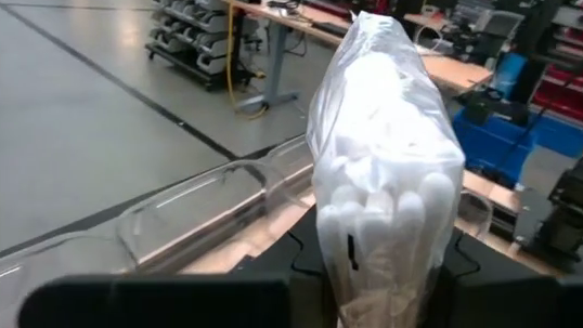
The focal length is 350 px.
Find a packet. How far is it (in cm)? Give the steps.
Pixel: (387, 166)
Endpoints: (312, 183), (462, 166)
Apparent size = √((462 − 312)² + (183 − 166)²) = 151 px
Actual size ≈ 3.0 cm
Depth = focal length × actual size / apparent size = 350 × 3.0 / 151 = 7.0 cm
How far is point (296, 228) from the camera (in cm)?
7.7
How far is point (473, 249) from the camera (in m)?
0.068
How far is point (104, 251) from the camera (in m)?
0.267
